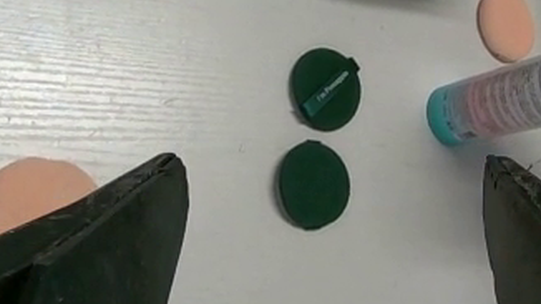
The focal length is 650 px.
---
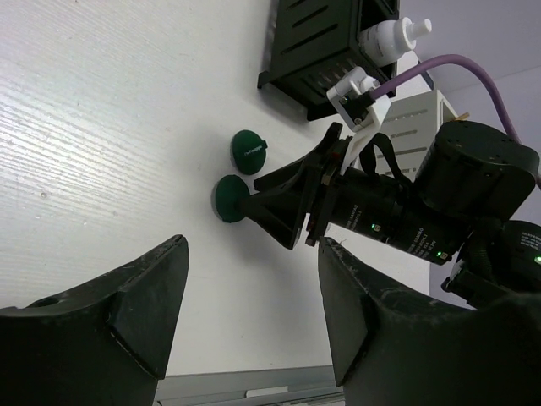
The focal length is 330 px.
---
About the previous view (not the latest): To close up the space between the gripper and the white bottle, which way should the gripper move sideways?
Right.
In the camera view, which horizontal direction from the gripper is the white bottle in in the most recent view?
Right.
